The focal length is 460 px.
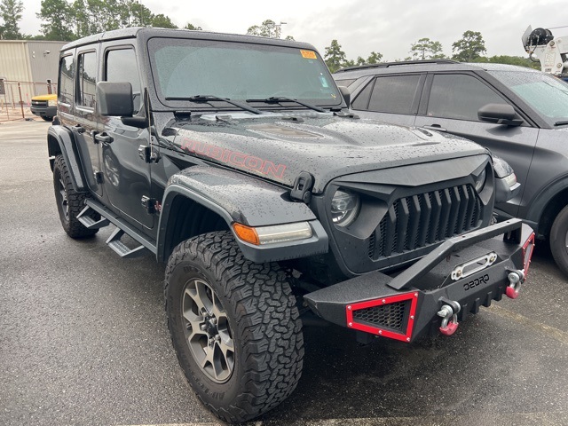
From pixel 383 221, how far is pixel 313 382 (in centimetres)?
107

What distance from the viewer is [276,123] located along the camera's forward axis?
112 inches

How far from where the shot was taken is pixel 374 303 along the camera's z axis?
1.93 metres

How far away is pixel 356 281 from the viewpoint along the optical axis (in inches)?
80.6

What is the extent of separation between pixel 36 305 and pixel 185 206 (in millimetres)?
1764

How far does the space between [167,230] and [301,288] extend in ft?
2.78

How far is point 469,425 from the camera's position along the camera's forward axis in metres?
2.27

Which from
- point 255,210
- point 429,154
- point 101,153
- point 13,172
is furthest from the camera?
point 13,172

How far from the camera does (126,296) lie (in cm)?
365

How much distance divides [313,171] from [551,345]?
7.00ft

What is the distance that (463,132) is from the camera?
4.64 m

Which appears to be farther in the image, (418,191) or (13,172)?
(13,172)

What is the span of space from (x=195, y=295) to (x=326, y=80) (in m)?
2.25

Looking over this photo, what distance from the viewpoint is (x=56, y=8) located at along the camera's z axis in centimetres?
7800

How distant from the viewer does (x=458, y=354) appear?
289 centimetres

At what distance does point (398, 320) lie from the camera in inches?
79.8

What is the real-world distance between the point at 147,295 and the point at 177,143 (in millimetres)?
1463

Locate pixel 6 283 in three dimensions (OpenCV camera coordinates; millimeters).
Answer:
(-2349, 598, 3869)

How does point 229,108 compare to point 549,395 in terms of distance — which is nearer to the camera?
point 549,395

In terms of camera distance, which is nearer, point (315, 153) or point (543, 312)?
point (315, 153)

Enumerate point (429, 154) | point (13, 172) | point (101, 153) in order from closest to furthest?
point (429, 154) → point (101, 153) → point (13, 172)

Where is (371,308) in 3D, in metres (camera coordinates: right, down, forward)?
(0.38, 0.42, 2.00)

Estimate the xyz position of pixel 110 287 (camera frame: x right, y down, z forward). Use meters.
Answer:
(-1.45, 0.62, 3.82)
